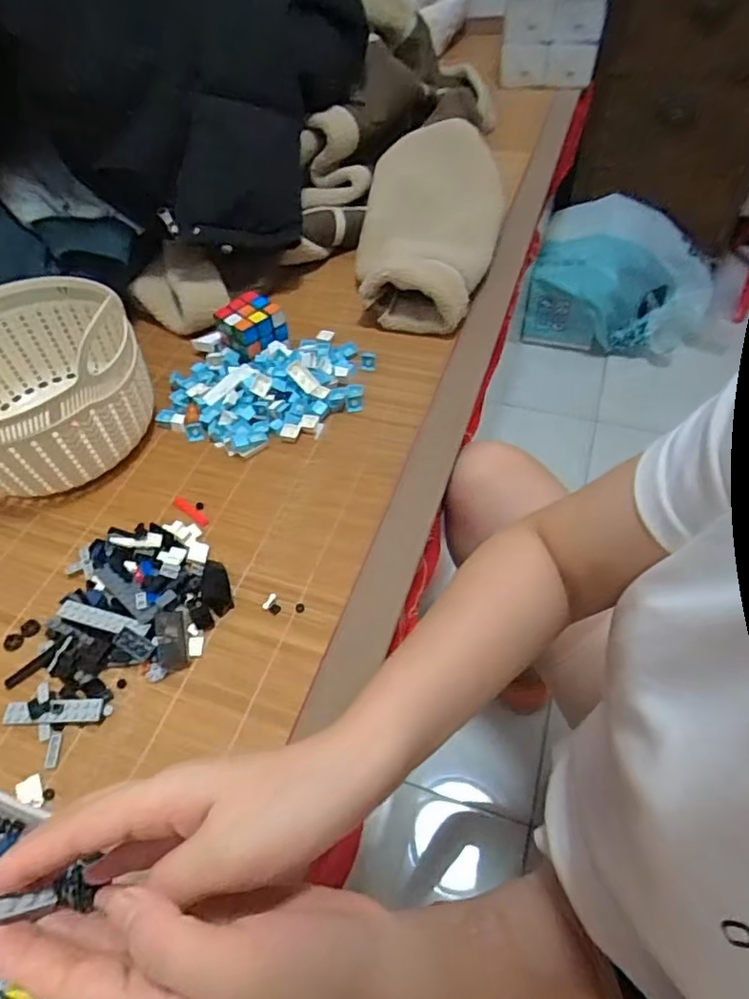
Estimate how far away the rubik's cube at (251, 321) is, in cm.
68.9
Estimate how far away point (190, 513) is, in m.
0.563
